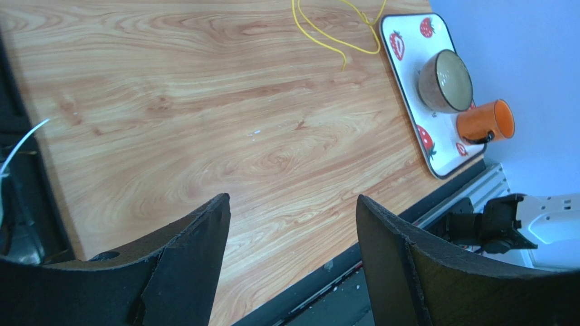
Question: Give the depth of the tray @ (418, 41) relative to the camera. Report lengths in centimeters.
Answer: The depth is 65.5 centimeters.

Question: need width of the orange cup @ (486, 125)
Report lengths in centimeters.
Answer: Something like 7.9 centimeters.

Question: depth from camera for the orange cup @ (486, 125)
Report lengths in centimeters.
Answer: I'd say 62.6 centimeters.

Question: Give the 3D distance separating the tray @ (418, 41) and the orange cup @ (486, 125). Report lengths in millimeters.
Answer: About 236 millimeters, straight-line.

